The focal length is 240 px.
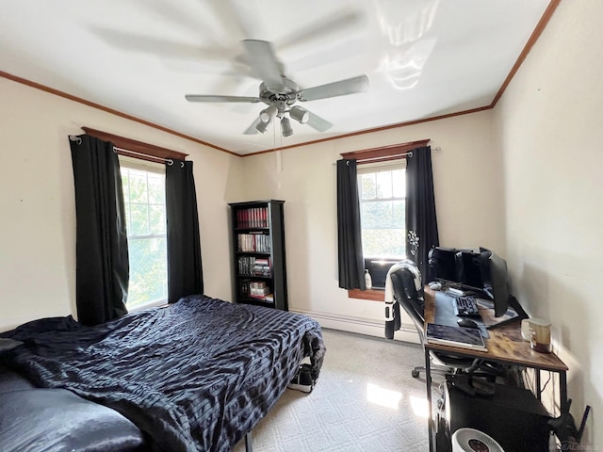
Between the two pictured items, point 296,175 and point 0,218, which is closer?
point 0,218

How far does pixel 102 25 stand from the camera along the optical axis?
1.36 metres

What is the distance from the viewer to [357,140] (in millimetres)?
3191

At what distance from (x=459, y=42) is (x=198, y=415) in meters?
2.62

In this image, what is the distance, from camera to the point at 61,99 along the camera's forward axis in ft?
6.74

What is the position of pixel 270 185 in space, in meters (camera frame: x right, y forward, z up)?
(-0.48, 3.81, 0.63)

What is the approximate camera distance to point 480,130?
2578mm

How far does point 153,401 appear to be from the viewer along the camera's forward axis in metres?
1.10

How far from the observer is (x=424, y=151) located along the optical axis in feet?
9.02

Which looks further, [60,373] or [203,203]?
[203,203]

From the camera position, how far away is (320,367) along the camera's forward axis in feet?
7.33

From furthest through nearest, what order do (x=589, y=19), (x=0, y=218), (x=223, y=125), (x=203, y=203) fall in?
(x=203, y=203), (x=223, y=125), (x=0, y=218), (x=589, y=19)

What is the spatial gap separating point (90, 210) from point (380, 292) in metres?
3.16

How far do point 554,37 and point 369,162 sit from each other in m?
1.86

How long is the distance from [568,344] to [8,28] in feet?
11.3

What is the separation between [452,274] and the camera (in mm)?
2285

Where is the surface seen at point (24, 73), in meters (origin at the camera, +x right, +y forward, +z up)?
(-2.01, 1.76, 1.10)

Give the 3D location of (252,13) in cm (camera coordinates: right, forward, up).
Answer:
(-27, 130, 114)

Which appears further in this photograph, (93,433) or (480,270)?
(480,270)

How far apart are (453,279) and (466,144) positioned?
1479 mm

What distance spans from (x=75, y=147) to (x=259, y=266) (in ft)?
7.75

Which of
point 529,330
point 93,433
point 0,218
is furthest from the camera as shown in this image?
point 0,218

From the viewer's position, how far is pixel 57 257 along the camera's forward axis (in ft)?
6.55
